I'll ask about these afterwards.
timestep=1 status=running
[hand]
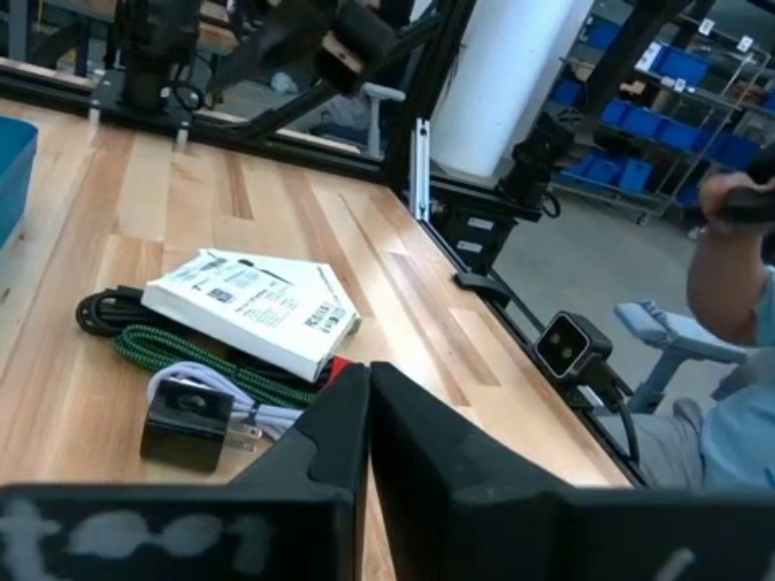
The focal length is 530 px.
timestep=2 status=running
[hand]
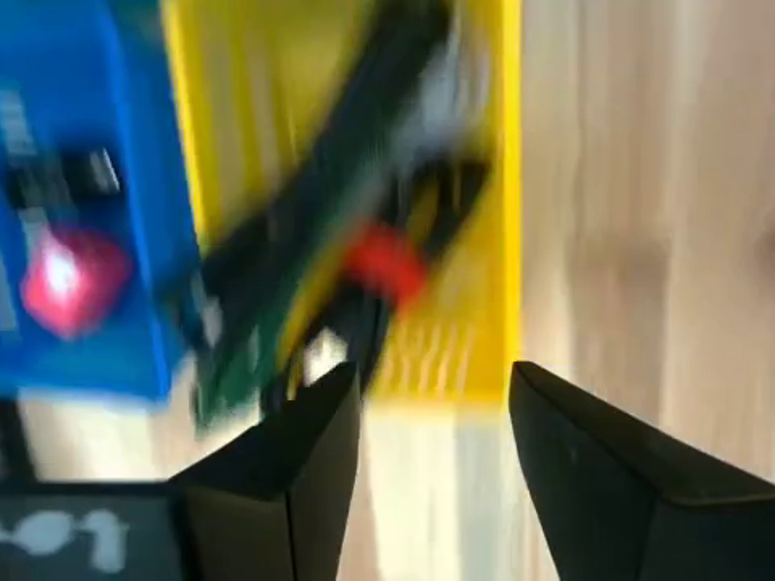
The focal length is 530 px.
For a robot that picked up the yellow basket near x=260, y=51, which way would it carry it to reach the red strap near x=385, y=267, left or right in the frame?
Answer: right
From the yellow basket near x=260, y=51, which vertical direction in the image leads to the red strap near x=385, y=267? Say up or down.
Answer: down
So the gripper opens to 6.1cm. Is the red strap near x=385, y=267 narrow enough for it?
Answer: yes
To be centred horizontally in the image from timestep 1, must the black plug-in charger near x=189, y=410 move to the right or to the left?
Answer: right
